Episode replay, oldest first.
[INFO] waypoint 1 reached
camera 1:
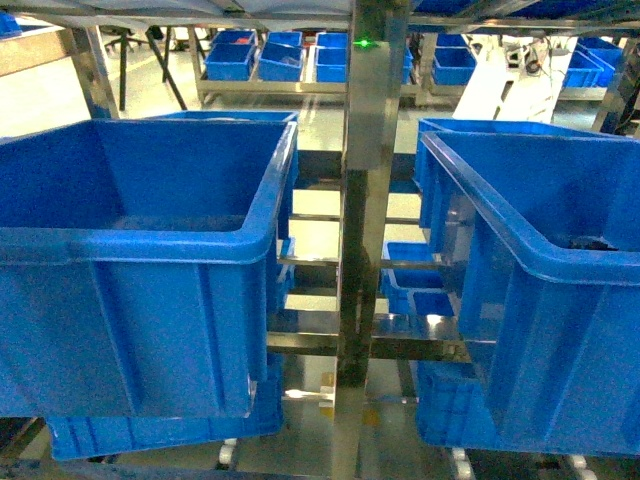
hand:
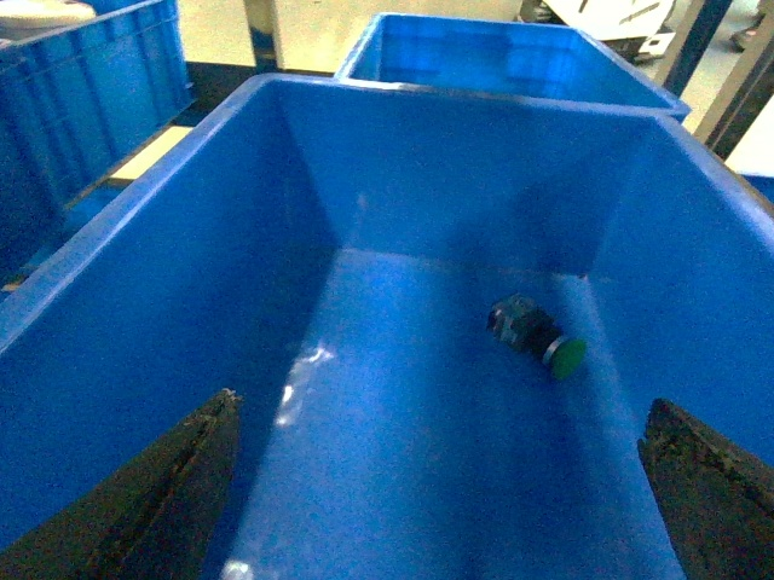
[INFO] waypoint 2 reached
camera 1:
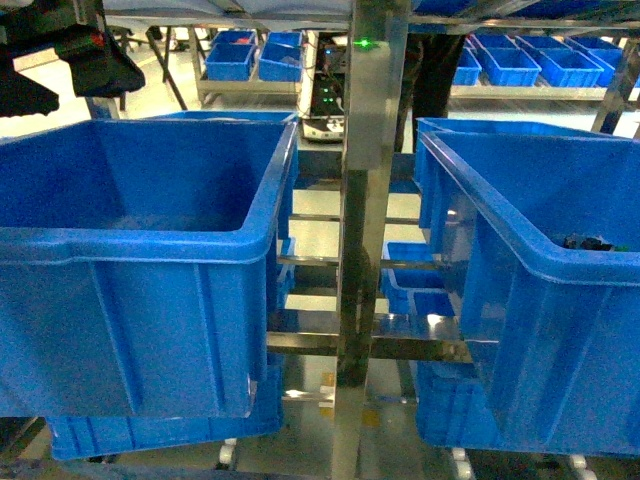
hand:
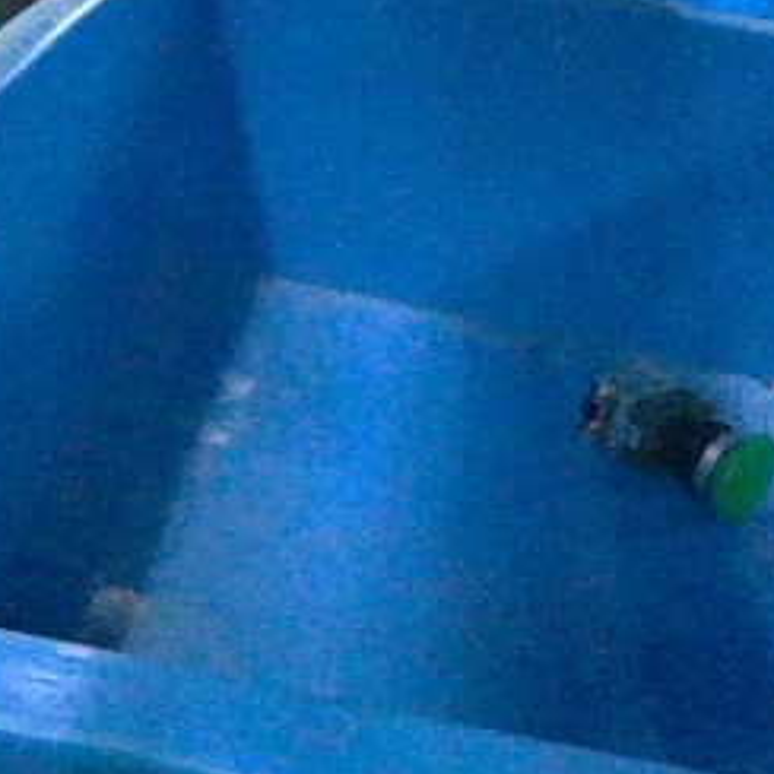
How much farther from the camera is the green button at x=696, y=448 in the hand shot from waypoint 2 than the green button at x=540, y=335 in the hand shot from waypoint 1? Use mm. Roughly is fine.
121
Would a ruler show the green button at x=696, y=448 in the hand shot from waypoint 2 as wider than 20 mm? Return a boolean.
True
